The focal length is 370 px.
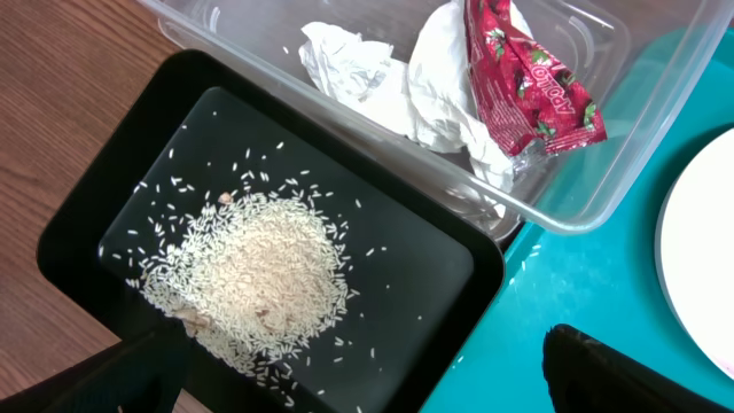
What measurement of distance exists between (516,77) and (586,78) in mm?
90

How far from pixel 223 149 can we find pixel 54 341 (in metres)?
0.199

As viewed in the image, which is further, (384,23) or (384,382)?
(384,23)

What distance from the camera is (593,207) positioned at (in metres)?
0.164

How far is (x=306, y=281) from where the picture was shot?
27.1cm

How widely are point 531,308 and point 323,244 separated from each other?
15.3cm

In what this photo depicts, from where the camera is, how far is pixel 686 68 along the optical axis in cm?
16.5

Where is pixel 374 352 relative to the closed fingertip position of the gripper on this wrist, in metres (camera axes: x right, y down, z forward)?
(0.005, 0.069, 0.168)

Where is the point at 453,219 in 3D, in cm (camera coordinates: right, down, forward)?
(5.5, 0.8, 24.0)

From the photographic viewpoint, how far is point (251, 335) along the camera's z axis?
27.0 cm

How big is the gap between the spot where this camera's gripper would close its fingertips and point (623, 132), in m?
0.168

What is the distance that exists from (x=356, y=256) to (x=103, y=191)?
19.1 centimetres

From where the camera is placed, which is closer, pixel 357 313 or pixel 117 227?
pixel 357 313

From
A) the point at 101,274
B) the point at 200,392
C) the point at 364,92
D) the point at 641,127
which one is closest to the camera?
the point at 641,127

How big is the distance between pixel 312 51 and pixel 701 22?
0.647 ft

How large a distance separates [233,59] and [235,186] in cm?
9.3

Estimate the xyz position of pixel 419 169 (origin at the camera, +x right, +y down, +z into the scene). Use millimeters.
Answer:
(35, -27, 260)

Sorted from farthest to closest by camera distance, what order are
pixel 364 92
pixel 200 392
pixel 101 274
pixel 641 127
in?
1. pixel 101 274
2. pixel 200 392
3. pixel 364 92
4. pixel 641 127

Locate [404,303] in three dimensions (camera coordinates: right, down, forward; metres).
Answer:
(0.026, 0.068, 0.265)

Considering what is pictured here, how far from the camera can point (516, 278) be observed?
26.1 centimetres

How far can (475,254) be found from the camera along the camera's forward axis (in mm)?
262

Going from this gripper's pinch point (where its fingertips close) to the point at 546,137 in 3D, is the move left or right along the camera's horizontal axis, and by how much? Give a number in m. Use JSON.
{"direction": "right", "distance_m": 0.100}

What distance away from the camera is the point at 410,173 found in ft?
0.893

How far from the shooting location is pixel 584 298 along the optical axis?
0.257 m

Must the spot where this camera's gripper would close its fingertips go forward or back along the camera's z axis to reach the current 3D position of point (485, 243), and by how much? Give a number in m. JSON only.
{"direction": "forward", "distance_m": 0.139}

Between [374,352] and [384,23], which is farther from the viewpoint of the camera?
[384,23]

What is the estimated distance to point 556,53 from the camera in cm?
27.0
